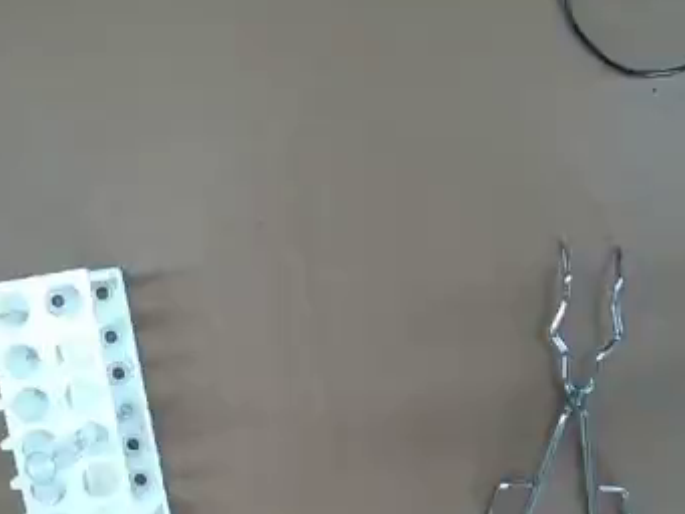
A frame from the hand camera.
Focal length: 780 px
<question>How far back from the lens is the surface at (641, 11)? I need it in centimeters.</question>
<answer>59.1</answer>
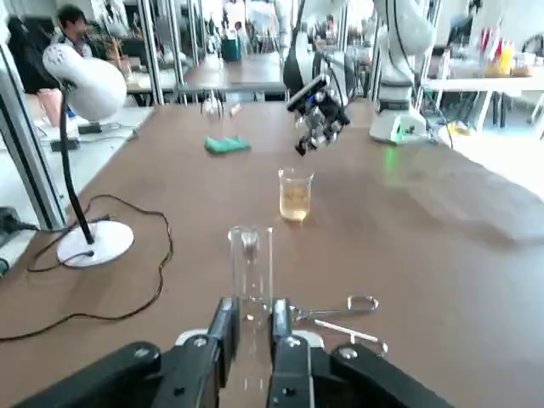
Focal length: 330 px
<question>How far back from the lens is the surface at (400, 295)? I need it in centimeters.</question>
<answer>53.6</answer>
